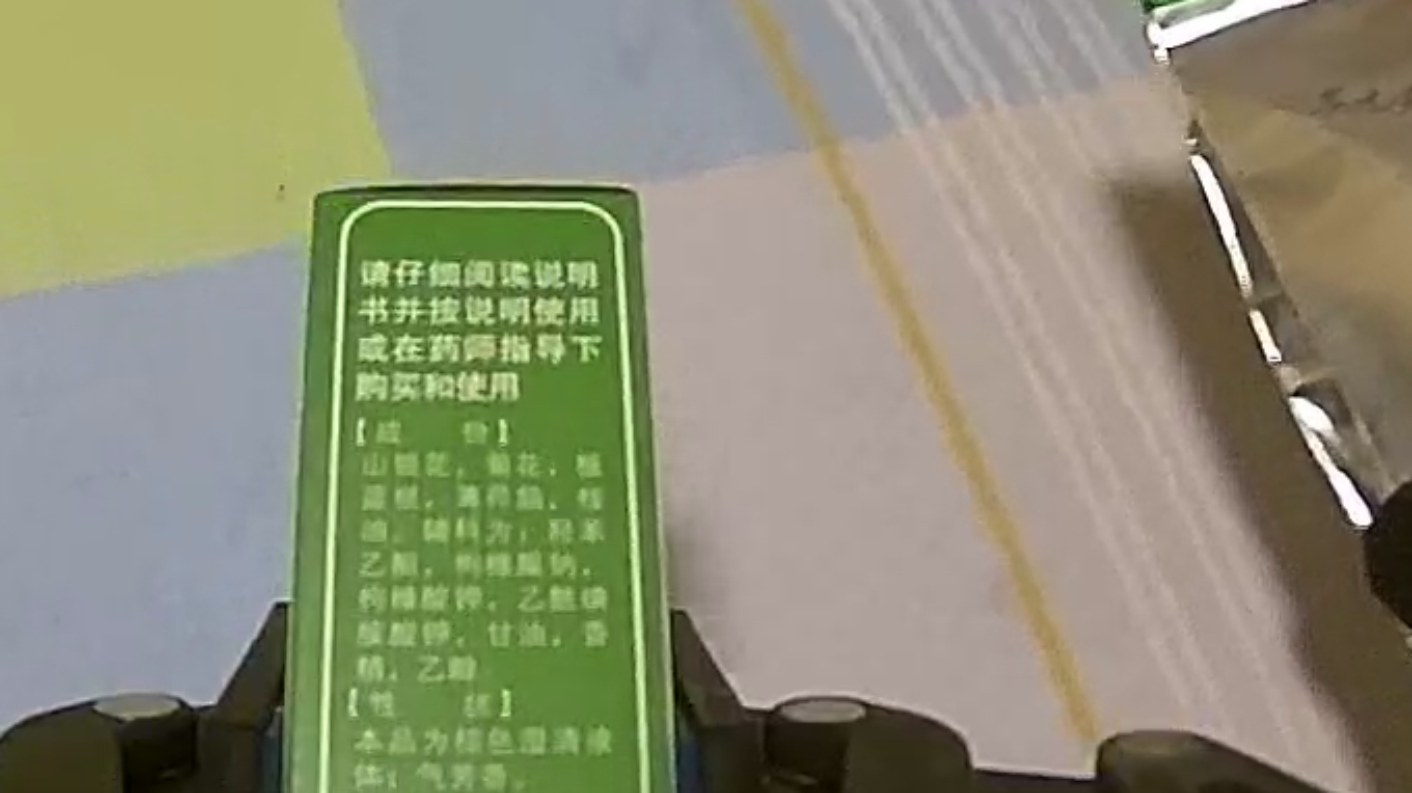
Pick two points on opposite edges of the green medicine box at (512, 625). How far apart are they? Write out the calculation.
Actual size ≈ 2.9 cm
Edge pixels: (289, 625), (669, 625)
Apparent size = 669 - 289 = 380 px
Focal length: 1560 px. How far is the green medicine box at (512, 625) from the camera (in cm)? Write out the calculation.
Depth = focal length · actual size / apparent size = 1560 · 2.9 / 380 = 11.9 cm
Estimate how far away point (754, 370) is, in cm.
23.1
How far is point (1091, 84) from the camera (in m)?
0.27
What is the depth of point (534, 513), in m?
0.12
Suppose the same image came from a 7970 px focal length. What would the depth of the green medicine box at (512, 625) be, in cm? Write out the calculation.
Depth = focal length · actual size / apparent size = 7970 · 2.9 / 380 = 60.8 cm
